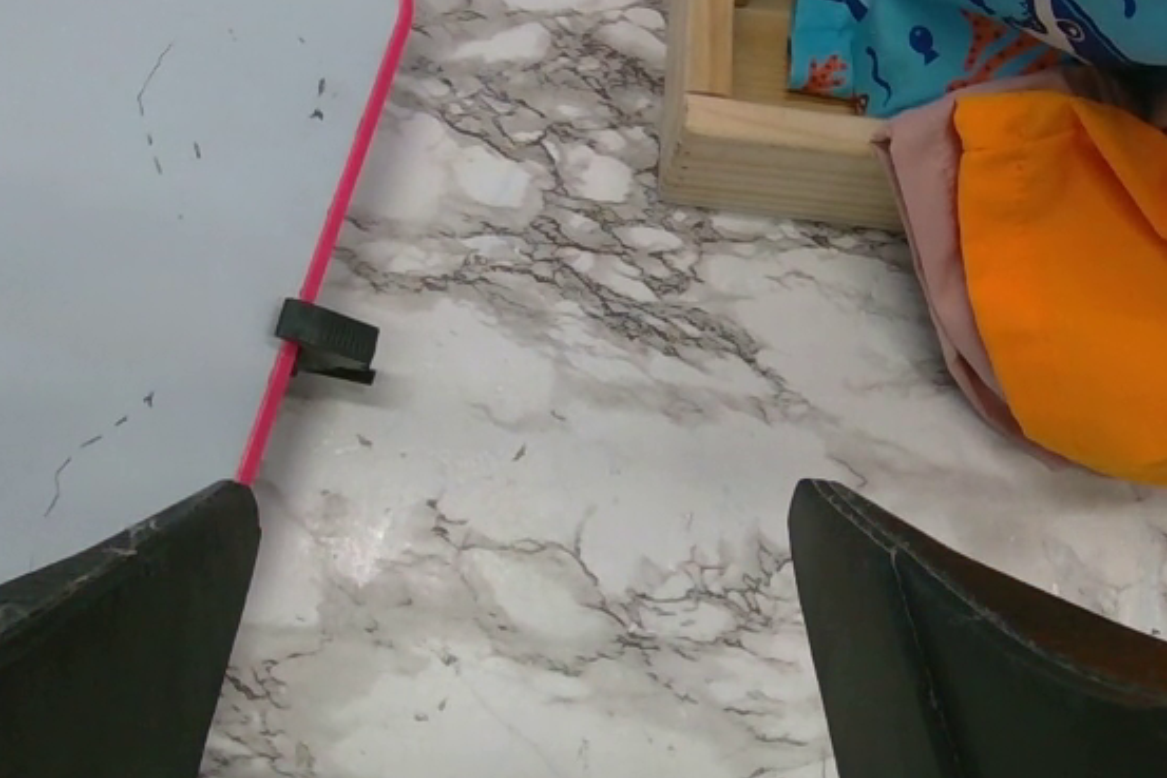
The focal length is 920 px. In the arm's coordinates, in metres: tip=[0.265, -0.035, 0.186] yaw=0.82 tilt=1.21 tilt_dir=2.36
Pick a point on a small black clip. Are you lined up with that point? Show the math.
Small black clip: pixel (336, 342)
Where the gripper would land if lowered vertically: (500, 610)
Offset right in the picture: about -0.055 m
Offset up in the picture: about 0.078 m
Picture right, in the arm's axes = (cos(yaw), sin(yaw)) = (cos(0.82), sin(0.82)) = (0.682, 0.731)
Picture up, in the arm's axes = (-sin(yaw), cos(yaw)) = (-0.731, 0.682)
Move = offset right * picture right + offset up * picture up = -0.055 * (0.682, 0.731) + 0.078 * (-0.731, 0.682) = (-0.095, 0.013) m
New position = tip + move = (0.265, -0.035) + (-0.095, 0.013) = (0.170, -0.022) m
Distance to move = sqrt((-0.095)^2 + 0.013^2) = 0.096 m
Lined up (within 0.02 m)? 0.096 >= 0.02, so no
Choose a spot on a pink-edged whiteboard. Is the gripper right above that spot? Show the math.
Pink-edged whiteboard: pixel (32, 74)
Where the gripper would land if lowered vertically: (500, 610)
Offset right in the picture: about -0.127 m
Offset up in the picture: about 0.123 m
Picture right, in the arm's axes = (cos(yaw), sin(yaw)) = (cos(0.82), sin(0.82)) = (0.682, 0.731)
Picture up, in the arm's axes = (-sin(yaw), cos(yaw)) = (-0.731, 0.682)
Move = offset right * picture right + offset up * picture up = -0.127 * (0.682, 0.731) + 0.123 * (-0.731, 0.682) = (-0.177, -0.009) m
New position = tip + move = (0.265, -0.035) + (-0.177, -0.009) = (0.088, -0.044) m
Distance to move = sqrt((-0.177)^2 + (-0.009)^2) = 0.177 m
Lined up (within 0.02 m)? 0.177 >= 0.02, so no
